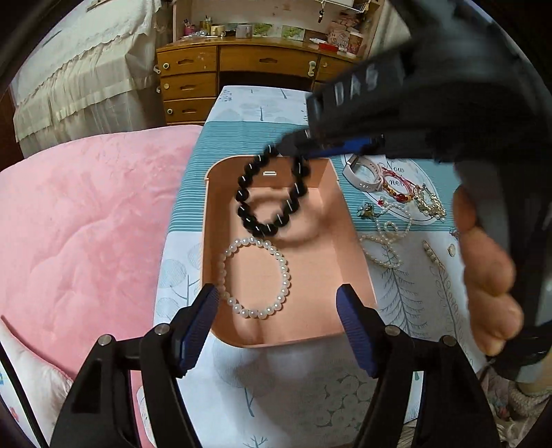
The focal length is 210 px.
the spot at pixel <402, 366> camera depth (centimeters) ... 4.8
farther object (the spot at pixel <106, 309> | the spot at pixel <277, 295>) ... spot at pixel <106, 309>
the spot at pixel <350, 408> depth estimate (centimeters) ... 13.1
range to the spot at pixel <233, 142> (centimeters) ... 29.8
